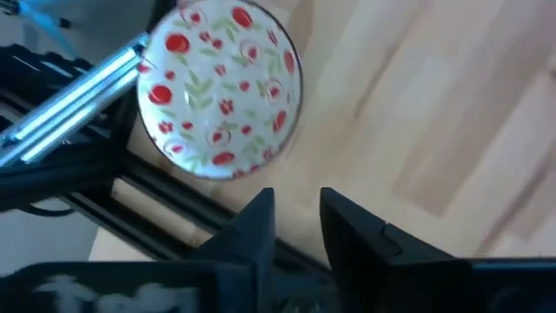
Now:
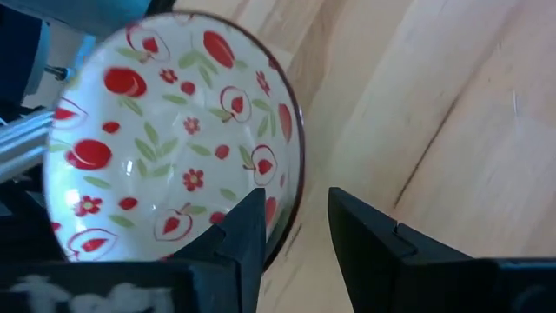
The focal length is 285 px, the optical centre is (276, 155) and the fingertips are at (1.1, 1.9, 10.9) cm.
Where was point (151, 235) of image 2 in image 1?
[206, 144]
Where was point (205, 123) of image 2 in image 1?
[230, 67]
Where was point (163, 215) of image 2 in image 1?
[211, 131]
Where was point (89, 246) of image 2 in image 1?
[175, 149]
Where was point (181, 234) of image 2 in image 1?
[224, 141]
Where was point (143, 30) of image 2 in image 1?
[192, 8]
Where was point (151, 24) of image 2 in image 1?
[199, 4]
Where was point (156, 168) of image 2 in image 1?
[201, 101]
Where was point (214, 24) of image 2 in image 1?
[240, 3]
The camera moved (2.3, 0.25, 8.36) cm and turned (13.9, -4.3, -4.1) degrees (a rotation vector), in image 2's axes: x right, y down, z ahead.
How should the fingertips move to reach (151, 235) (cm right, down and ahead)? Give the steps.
Match in image 1: (206, 144)
Lens distortion: small
Corrected for the turn = (206, 144) rotated by (-13.9, 4.3, 4.1) degrees = (226, 209)
Shift in x = 226 - 151 = 75 px
Pixels from centre = 226 - 276 = -50 px
Depth = (focal length * move right - pixels from centre * move ahead) / shift = (285 * 2.3 - (-50) * 8.36) / 75 = (655.5 - (-418)) / 75 = 1073.5 / 75 = 14.3 cm
Right of the camera = (x - centre x) * depth / focal length = (151 - 276) * 14.3 / 285 = -6.3 cm
Down from the camera = (y - centre y) * depth / focal length = (235 - 155) * 14.3 / 285 = 4.0 cm
From the fingertips = (right, down, depth) - fingertips = (-6.3, 4.0, 14.3) - (1.1, 1.9, 10.9) = (-7.4, 2.1, 3.4) cm
If I closed now, would that point be between the fingertips? no
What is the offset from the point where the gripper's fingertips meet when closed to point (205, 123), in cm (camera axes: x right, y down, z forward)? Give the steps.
Match in image 1: (230, 67)
Lens distortion: small
Corrected for the turn = (230, 67) rotated by (-13.9, 4.3, 4.1) degrees = (257, 137)
Shift in x = 257 - 205 = 52 px
Pixels from centre = 257 - 276 = -19 px
Depth = (focal length * move right - pixels from centre * move ahead) / shift = (285 * 2.3 - (-19) * 8.36) / 52 = (655.5 - (-158.84)) / 52 = 814.34 / 52 = 15.7 cm
Right of the camera = (x - centre x) * depth / focal length = (205 - 276) * 15.7 / 285 = -3.9 cm
Down from the camera = (y - centre y) * depth / focal length = (123 - 155) * 15.7 / 285 = -1.8 cm
From the fingertips = (right, down, depth) - fingertips = (-3.9, -1.8, 15.7) - (1.1, 1.9, 10.9) = (-5.0, -3.7, 4.8) cm
If I closed now, would that point be between the fingertips? no
